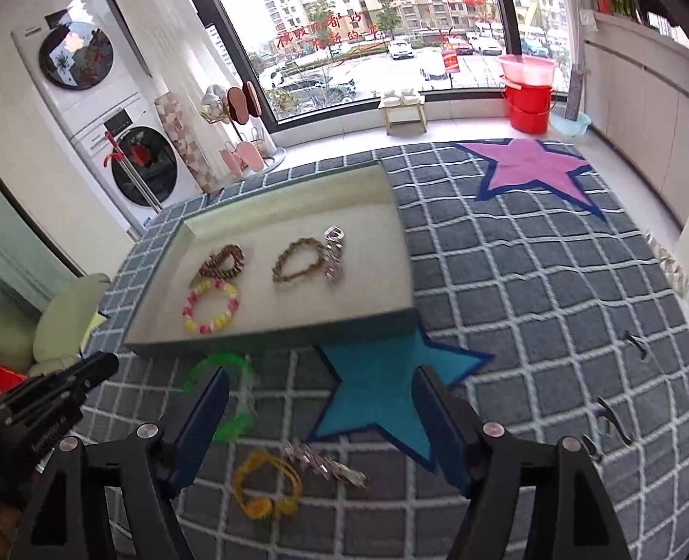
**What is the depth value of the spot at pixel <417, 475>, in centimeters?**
15.0cm.

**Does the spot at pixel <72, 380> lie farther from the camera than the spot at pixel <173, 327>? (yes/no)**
No

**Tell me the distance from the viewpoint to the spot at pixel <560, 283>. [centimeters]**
Roughly 20.3cm from the viewpoint.

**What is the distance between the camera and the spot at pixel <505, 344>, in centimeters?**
About 18.8cm.

